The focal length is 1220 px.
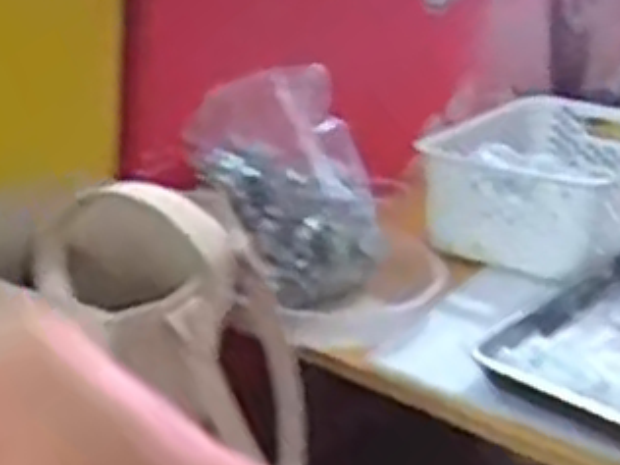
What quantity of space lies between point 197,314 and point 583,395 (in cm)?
35.0

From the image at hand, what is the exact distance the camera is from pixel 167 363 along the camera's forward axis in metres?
0.722

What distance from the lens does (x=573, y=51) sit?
1.842 metres

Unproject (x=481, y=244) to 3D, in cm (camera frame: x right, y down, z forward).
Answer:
(17.3, 1.2, 123.8)

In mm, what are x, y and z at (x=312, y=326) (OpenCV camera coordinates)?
(2, 80, 1041)

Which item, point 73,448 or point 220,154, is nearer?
point 73,448

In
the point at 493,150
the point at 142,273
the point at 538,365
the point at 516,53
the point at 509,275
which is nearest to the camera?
the point at 142,273

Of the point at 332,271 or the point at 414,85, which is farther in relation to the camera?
the point at 414,85

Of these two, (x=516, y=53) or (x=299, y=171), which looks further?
(x=516, y=53)

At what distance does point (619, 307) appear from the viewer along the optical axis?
116.5cm

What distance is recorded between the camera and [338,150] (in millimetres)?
1172

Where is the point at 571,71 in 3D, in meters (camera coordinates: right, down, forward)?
(0.400, -0.246, 1.866)

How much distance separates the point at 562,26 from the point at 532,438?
96.5 centimetres

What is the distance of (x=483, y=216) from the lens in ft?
4.064

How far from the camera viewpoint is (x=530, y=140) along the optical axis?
1446 millimetres

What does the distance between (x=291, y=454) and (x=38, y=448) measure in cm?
60.2

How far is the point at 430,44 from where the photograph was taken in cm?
139.3

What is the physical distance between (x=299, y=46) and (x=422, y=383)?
0.454m

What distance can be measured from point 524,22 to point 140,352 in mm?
1082

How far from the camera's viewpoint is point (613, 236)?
1280 mm

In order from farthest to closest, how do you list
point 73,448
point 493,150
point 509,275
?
point 493,150
point 509,275
point 73,448

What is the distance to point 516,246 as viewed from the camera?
1.214 meters

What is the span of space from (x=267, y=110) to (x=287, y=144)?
0.119 feet
